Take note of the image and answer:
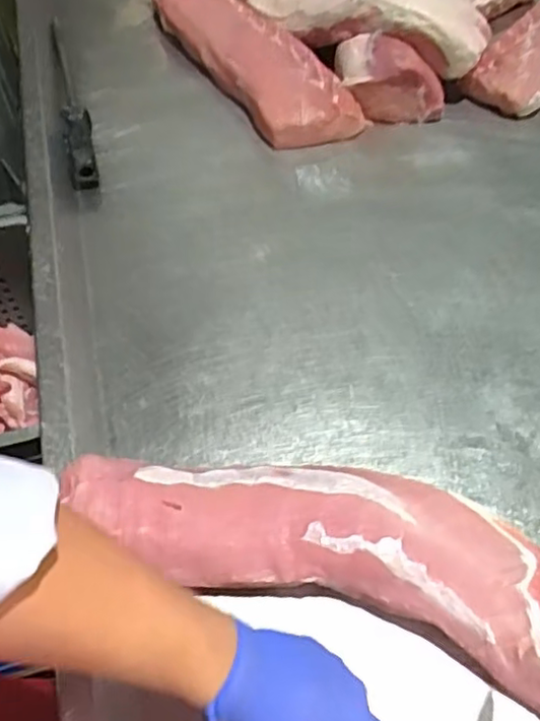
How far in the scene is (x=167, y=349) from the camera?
0.68 m

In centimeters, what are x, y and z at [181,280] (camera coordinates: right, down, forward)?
(-9.5, -8.5, 73.7)

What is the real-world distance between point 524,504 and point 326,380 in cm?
21.3

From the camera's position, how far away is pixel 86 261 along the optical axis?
2.538ft

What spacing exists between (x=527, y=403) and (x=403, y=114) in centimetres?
47.6

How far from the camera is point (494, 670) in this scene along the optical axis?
18.29 inches

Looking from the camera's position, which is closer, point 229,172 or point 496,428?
point 496,428

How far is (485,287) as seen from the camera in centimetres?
73.7

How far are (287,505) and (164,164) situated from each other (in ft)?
1.75

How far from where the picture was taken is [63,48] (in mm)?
1034

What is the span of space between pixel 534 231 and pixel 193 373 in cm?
45.2

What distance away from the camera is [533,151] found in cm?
90.2

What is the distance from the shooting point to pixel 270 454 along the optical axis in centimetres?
60.1

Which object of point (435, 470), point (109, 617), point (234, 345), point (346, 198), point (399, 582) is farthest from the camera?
point (346, 198)

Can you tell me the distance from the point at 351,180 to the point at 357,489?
0.49 metres

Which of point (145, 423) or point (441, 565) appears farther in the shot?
point (145, 423)

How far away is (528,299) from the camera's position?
0.72 m

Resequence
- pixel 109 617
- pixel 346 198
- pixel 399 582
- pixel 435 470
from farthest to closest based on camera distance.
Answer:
pixel 346 198 → pixel 435 470 → pixel 399 582 → pixel 109 617

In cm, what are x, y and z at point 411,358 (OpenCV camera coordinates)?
(14.3, -0.1, 67.4)

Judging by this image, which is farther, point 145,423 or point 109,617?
point 145,423

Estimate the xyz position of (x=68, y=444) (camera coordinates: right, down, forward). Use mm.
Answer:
(-173, 73, 586)

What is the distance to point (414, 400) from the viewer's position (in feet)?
2.09

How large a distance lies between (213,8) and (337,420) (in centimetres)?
74.3
